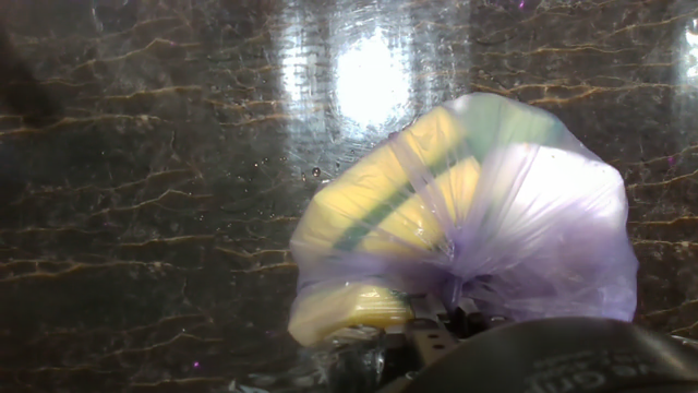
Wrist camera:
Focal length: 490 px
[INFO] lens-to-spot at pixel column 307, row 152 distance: 48 centimetres.
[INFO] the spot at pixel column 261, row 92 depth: 48 centimetres.
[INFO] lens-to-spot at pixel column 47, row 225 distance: 51 centimetres.
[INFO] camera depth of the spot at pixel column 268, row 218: 49 centimetres.
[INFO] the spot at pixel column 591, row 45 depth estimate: 46 centimetres.
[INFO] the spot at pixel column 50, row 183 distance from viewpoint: 50 centimetres.
